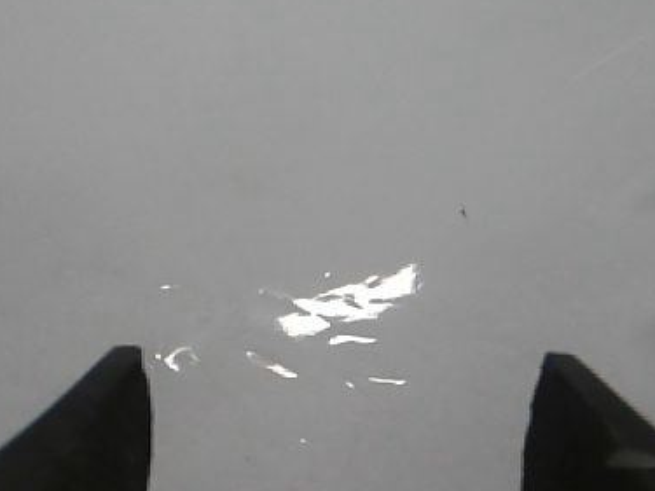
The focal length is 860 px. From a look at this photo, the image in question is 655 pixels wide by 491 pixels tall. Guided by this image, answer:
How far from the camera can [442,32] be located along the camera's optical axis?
0.26 metres

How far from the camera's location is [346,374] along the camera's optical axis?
9.85 inches

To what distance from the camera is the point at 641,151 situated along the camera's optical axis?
0.900 feet

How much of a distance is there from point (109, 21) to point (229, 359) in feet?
0.33

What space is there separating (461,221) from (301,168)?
0.171 ft

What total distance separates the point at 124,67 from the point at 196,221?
48 mm

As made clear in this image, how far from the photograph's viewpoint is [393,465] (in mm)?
251

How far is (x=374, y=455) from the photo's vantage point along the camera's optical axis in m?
0.25

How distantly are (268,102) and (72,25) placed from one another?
5.8 centimetres

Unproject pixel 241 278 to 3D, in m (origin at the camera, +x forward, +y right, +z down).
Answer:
(0.245, -0.024, 0.009)

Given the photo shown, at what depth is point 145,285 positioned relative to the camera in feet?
0.78

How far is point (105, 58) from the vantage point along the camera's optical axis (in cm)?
23.9

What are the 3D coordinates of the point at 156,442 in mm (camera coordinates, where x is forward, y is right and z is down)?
(238, -46, 52)

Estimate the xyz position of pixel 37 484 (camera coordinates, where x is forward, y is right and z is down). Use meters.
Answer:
(0.081, -0.026, 0.021)

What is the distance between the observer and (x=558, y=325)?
264 millimetres

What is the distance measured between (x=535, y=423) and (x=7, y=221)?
0.539ft

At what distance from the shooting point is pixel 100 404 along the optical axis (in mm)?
95

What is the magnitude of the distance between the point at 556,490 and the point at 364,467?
0.488 ft
